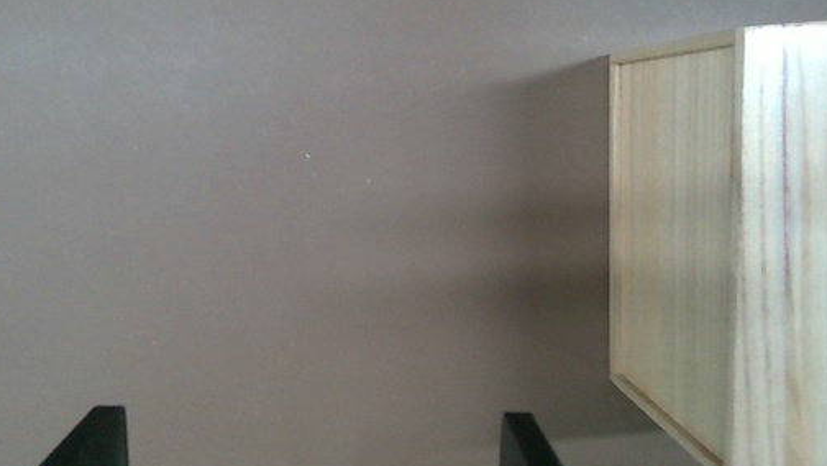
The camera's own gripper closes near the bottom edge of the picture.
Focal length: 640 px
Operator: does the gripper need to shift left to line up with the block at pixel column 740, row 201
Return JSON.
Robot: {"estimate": false}
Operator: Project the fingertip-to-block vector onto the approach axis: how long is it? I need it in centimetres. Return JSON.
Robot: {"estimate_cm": 28.8}
